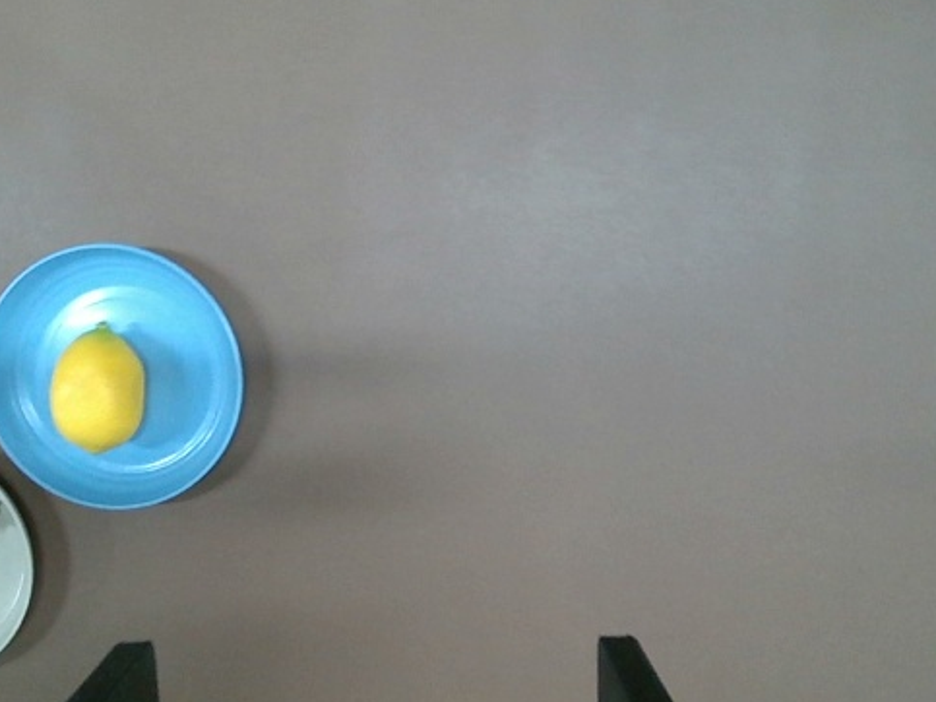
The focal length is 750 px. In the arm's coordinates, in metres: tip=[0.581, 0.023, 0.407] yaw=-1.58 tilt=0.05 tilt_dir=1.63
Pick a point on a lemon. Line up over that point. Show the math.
Lemon: at (99, 373)
Spot straight below the gripper: (436, 390)
Gap right in the image ≈ -0.230 m
Gap up in the image ≈ 0.021 m
Image right, in the arm's axes = (cos(yaw), sin(yaw)) = (cos(-1.58), sin(-1.58)) = (-0.009, -1.000)
Image up, in the arm's axes = (-sin(yaw), cos(yaw)) = (1.000, -0.009)
Move = gap right × image right + gap up × image up = -0.230 × (-0.009, -1.000) + 0.021 × (1.000, -0.009) = (0.023, 0.230) m
Target = tip + move = (0.581, 0.023) + (0.023, 0.230) = (0.604, 0.253) m
Length of the move = √(0.023² + 0.230²) = 0.231 m
Lined up before the move (within 0.02 m)? 0.231 ≥ 0.02, so no
